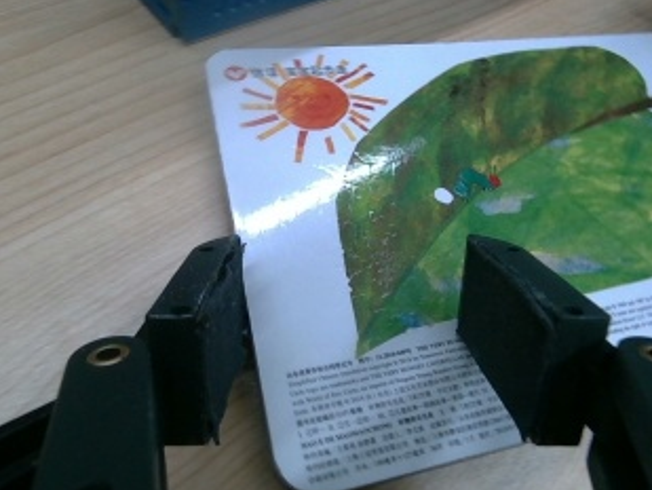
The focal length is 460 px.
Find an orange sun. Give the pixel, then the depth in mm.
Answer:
[311,100], 143 mm

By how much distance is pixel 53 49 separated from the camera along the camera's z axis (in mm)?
147

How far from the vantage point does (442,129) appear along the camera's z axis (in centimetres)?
14.3

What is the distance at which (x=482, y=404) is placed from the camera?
94 millimetres

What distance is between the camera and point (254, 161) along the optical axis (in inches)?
4.78

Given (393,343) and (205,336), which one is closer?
(205,336)

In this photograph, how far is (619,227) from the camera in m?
0.127

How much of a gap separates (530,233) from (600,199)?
30 mm

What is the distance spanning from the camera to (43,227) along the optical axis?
0.379 feet

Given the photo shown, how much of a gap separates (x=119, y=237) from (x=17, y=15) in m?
0.098

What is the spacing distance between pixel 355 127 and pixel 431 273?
0.176 ft

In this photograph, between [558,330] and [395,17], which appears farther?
[395,17]

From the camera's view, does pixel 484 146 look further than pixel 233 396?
Yes

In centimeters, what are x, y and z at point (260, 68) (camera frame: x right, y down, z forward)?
(-2.2, -5.9, 15.3)

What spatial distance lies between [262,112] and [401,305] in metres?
0.073

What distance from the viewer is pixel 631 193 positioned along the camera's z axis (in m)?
0.137

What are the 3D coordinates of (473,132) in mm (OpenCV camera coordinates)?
(46, -35, 144)

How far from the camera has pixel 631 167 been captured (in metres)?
0.145

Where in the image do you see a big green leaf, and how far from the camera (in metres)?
(537,172), 0.137 metres
